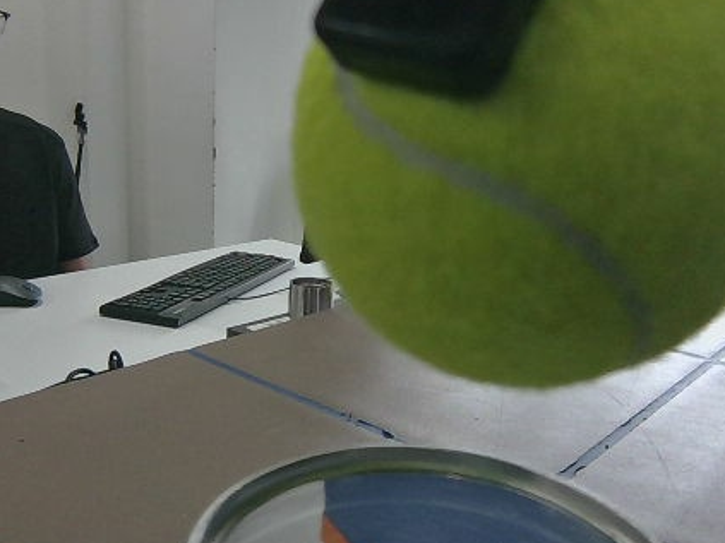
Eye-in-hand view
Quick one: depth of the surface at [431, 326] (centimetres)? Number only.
15.3

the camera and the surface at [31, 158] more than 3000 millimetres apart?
No

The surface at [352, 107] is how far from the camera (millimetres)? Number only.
144

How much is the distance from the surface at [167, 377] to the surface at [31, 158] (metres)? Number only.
0.906

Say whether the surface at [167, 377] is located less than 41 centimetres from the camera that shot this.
No

